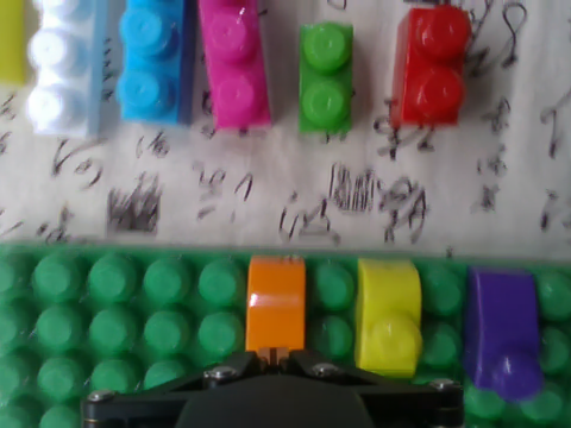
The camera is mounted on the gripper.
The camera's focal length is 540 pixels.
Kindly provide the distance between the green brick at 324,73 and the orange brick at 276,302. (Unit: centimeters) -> Approximately 13.1 centimetres.
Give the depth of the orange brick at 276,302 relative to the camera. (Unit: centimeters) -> Approximately 29.5 centimetres.
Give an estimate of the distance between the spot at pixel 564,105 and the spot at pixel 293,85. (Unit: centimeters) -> Approximately 16.5 centimetres.
